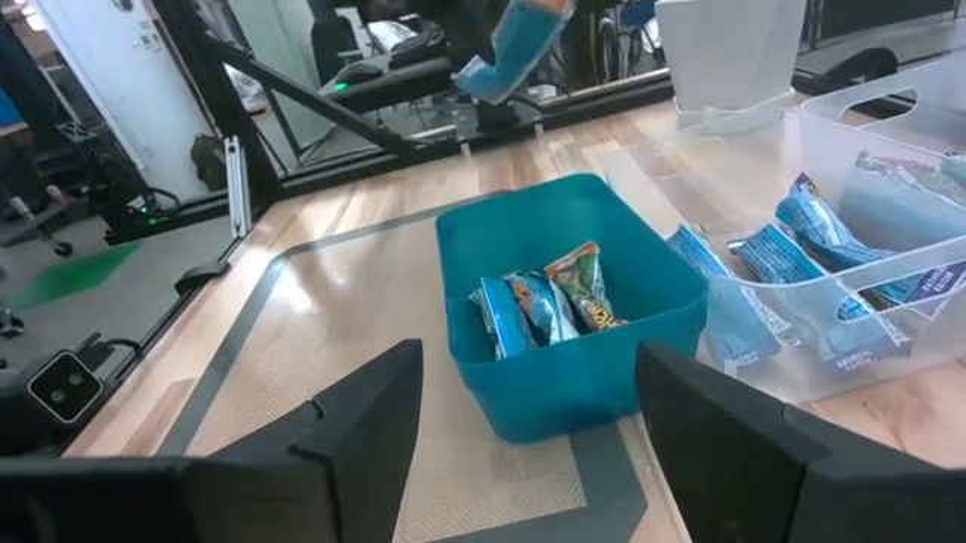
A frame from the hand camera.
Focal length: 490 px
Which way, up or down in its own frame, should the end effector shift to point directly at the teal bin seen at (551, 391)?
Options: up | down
down
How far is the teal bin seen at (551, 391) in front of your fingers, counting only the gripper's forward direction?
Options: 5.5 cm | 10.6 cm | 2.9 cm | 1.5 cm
10.6 cm
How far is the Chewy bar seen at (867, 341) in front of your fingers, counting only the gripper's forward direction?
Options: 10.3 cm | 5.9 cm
10.3 cm
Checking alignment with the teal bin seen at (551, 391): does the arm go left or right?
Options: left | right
right
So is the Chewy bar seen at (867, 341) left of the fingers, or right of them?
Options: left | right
right
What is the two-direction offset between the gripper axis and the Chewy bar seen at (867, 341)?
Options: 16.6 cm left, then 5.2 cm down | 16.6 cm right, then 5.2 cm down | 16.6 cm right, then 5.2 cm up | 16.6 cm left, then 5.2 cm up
16.6 cm right, then 5.2 cm down
